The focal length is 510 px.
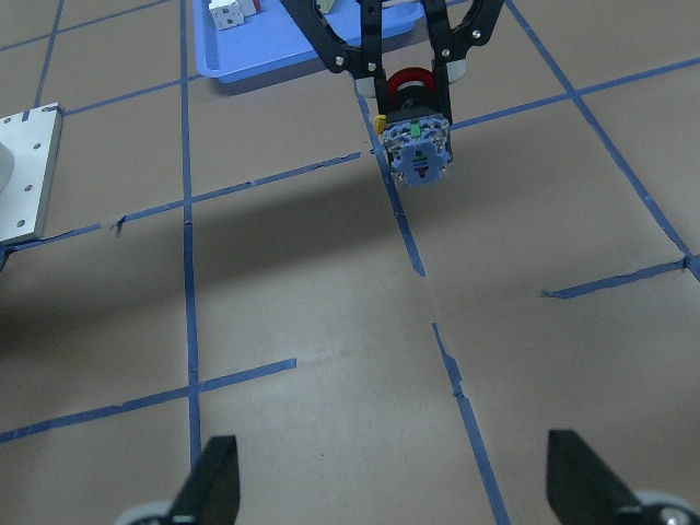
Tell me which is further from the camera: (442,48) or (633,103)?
(633,103)

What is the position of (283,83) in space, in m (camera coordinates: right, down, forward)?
(-0.094, -0.246, 0.700)

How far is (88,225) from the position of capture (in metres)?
0.622

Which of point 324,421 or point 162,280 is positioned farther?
point 162,280

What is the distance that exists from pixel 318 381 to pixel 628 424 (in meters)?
0.258

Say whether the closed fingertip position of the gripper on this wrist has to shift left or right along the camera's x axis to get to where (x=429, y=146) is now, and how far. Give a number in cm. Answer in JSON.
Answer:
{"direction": "right", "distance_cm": 3.6}

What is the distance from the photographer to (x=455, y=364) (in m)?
0.451

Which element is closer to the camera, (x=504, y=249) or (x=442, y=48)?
(x=442, y=48)

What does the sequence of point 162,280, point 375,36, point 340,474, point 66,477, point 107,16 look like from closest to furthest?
point 375,36 → point 340,474 → point 66,477 → point 162,280 → point 107,16

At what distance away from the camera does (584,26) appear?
656mm

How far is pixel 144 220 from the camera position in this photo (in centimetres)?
61.0

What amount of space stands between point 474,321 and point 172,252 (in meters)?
0.340

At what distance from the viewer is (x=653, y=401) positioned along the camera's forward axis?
40.7 centimetres

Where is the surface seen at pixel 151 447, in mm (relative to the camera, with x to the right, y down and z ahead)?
(-181, 167, 459)

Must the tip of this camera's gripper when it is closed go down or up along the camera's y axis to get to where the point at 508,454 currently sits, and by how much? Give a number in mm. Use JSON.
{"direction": "down", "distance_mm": 95}

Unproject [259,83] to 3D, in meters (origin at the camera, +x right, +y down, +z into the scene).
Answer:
(-0.129, -0.249, 0.709)

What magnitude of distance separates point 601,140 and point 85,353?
59.3 centimetres

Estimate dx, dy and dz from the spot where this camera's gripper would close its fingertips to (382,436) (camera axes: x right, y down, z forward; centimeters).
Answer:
(1.3, 8.9, 26.9)

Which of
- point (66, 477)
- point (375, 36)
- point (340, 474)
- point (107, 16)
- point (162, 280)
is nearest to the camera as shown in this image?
point (375, 36)

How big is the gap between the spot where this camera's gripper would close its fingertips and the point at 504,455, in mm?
285

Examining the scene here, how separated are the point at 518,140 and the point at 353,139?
0.631 ft

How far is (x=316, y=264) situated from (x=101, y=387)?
0.804ft

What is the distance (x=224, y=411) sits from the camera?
0.465 meters

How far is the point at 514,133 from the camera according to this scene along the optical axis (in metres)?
0.581

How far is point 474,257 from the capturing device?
1.656 feet

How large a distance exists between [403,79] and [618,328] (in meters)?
0.288

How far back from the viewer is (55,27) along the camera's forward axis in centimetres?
89.4
